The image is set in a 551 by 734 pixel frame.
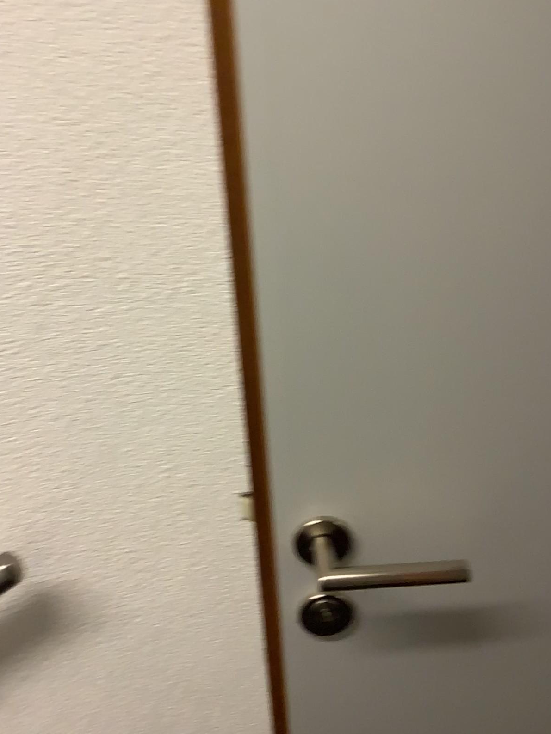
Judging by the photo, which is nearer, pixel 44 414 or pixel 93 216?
pixel 93 216

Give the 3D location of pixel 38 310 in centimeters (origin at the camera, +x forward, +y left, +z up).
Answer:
(82, 27, 6)

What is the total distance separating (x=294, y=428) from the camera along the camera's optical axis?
63cm

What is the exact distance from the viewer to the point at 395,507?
66 cm

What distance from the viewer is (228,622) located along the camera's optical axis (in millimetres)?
1091

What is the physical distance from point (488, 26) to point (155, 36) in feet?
1.18

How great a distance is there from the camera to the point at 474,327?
1.92ft

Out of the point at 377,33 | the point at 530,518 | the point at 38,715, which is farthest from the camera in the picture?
the point at 38,715

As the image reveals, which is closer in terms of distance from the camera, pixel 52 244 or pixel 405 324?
pixel 405 324

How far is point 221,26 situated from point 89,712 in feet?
3.18

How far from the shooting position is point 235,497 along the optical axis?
39.6 inches

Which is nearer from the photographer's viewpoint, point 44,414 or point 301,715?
point 301,715

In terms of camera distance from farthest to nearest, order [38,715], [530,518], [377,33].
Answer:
[38,715] > [530,518] > [377,33]

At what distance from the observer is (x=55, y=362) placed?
0.86 metres

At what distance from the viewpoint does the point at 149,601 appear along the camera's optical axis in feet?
3.43

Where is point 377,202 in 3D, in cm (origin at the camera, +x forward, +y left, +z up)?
(54, -7, 12)

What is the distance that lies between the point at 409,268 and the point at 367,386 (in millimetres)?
105

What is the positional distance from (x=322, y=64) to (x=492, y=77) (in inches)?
4.6

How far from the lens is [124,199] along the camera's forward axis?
0.78 metres

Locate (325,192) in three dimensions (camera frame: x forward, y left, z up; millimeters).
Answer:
(531, -37, 127)

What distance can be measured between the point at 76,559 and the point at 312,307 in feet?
1.98

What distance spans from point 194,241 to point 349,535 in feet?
1.19

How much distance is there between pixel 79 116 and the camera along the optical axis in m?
0.74
